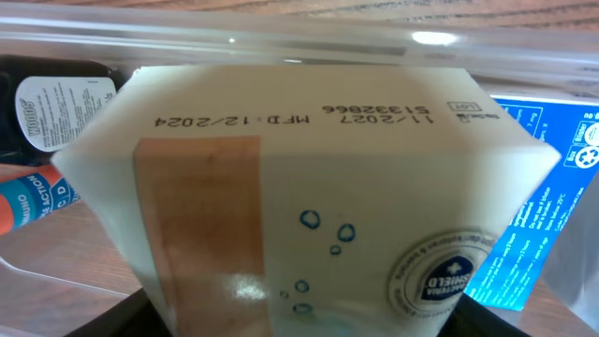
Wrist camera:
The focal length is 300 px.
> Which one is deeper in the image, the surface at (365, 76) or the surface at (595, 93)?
the surface at (595, 93)
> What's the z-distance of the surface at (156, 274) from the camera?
63 millimeters
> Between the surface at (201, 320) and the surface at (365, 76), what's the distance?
69 millimeters
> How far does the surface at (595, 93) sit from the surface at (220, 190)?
196 millimeters
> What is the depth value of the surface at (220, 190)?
53 millimeters
